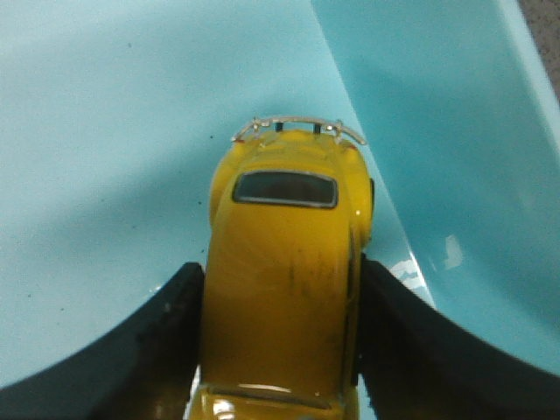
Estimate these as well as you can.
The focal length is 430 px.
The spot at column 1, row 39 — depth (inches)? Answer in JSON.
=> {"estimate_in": 7.2}
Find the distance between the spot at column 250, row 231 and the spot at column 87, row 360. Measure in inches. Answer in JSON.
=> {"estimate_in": 1.8}
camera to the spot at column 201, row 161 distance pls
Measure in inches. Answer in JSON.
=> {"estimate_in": 7.4}
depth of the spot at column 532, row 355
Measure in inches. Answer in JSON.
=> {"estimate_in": 6.0}
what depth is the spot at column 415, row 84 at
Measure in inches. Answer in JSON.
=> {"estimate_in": 6.4}
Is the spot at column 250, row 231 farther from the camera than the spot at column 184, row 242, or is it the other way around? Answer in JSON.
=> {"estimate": "spot at column 184, row 242"}
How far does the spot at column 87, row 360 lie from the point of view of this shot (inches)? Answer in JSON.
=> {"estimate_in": 2.6}
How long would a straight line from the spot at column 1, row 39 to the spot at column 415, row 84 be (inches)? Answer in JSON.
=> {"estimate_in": 6.7}
